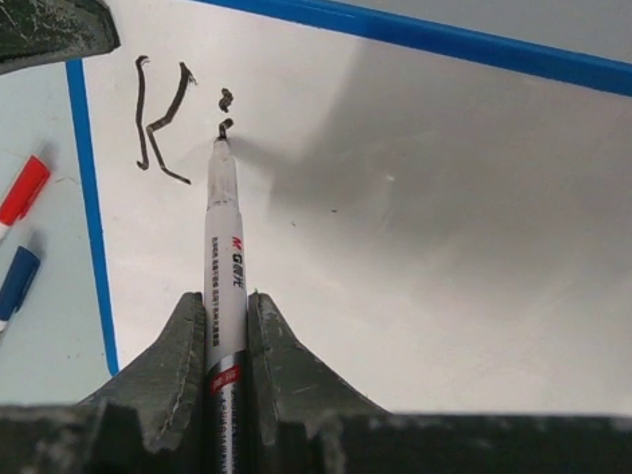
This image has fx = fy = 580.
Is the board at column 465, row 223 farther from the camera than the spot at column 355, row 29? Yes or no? yes
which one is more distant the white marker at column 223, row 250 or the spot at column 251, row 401 white marker at column 223, row 250
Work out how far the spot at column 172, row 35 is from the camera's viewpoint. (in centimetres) 15.5
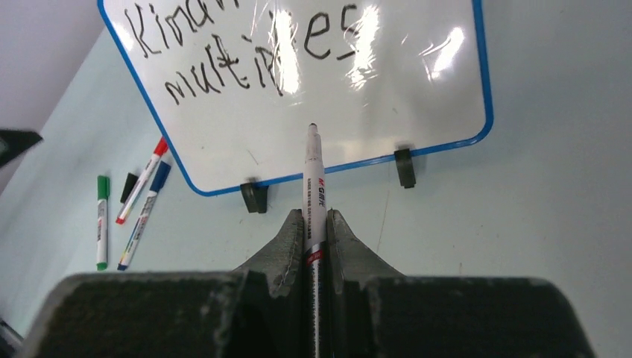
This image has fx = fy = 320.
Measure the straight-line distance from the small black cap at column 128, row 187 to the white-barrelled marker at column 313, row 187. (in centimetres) 37.7
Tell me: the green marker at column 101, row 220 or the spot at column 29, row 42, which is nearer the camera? green marker at column 101, row 220
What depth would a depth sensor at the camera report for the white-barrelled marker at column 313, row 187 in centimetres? 13.8
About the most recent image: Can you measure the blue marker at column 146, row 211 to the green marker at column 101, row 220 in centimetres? 7.7
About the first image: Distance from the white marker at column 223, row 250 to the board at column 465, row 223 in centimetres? 7.4
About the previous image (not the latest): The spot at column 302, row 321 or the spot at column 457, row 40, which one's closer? spot at column 457, row 40
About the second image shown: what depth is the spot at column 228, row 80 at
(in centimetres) 28.1
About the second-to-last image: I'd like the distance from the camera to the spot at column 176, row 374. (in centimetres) 8.9
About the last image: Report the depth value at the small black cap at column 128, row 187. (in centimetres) 42.1
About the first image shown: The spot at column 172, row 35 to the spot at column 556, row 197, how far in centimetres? 11.2
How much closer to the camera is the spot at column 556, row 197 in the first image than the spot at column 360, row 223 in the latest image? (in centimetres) 12.7
